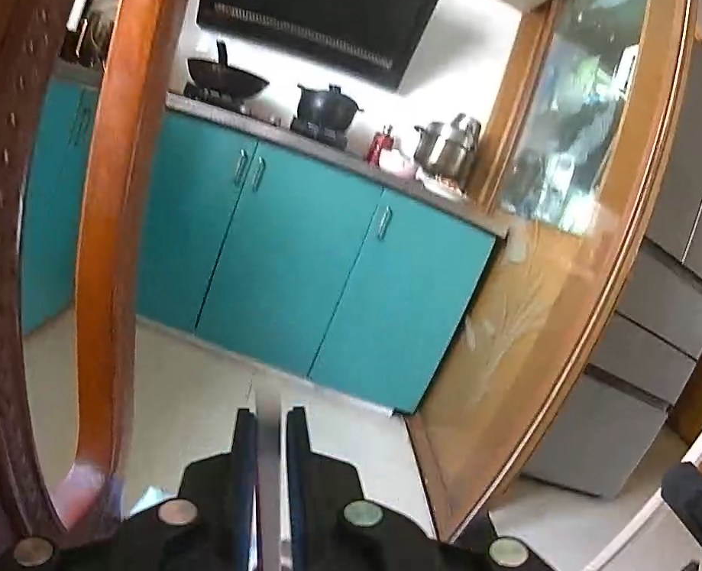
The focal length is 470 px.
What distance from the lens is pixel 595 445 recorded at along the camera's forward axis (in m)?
1.60

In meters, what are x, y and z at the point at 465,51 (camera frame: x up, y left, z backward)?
(1.020, -0.538, -1.856)

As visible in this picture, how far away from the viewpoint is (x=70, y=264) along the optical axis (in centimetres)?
123.8

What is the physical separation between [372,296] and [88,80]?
3.541ft

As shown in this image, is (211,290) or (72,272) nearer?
(72,272)

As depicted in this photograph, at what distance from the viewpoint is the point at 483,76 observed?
6.193 ft

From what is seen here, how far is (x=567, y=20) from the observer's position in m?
1.48

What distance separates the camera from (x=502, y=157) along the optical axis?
1791mm

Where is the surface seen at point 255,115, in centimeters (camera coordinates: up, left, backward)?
(67.3, 35.6, -173.8)

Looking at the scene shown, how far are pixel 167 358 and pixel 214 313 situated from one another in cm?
22.4

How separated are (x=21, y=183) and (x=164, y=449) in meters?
1.05

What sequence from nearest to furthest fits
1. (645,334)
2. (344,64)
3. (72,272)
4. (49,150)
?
(49,150) → (72,272) → (645,334) → (344,64)

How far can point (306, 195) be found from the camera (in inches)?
57.16

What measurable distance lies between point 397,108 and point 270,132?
71.2cm

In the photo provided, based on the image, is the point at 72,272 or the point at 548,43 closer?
the point at 72,272

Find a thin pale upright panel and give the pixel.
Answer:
[268,501]

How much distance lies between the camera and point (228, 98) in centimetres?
154.4

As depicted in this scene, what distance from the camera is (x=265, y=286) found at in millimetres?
1525
